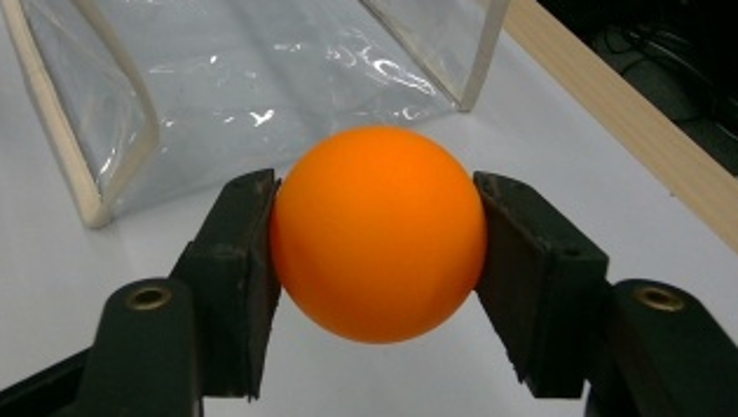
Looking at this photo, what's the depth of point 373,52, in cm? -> 36.6 centimetres
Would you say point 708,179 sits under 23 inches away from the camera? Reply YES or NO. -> YES
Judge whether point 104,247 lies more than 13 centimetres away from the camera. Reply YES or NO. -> YES
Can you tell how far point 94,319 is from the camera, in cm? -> 21.8 centimetres
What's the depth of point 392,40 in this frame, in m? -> 0.379 metres
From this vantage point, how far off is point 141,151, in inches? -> 8.4 inches
